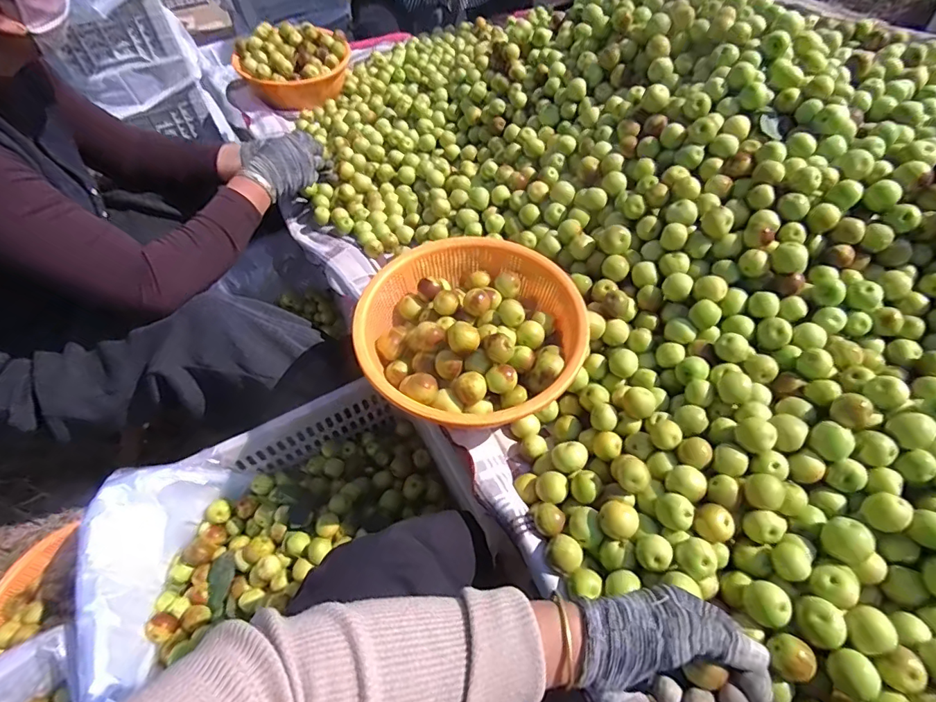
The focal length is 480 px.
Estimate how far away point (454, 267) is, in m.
0.545
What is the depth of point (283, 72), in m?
1.100
